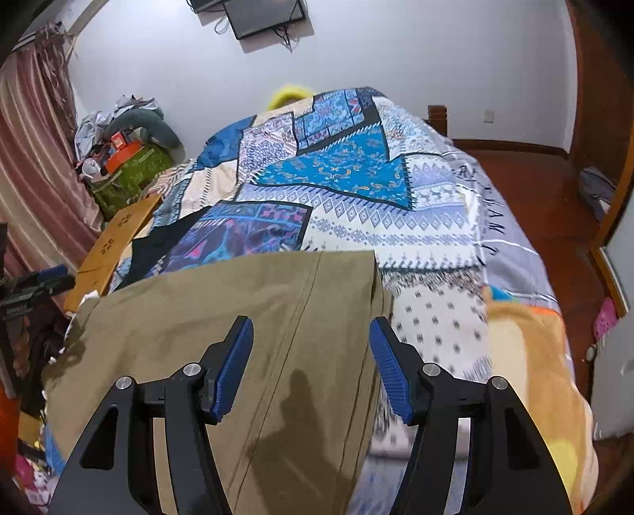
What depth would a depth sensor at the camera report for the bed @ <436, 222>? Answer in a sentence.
The camera is 12.1 inches from the bed @ <436, 222>.
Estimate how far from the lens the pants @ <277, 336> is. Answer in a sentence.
I'd say 7.9 inches.
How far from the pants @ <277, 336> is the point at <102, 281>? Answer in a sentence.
They're about 26.6 inches apart.
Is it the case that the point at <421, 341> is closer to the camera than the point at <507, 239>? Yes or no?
yes
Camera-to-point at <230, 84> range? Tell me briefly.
Approximately 45.6 inches.
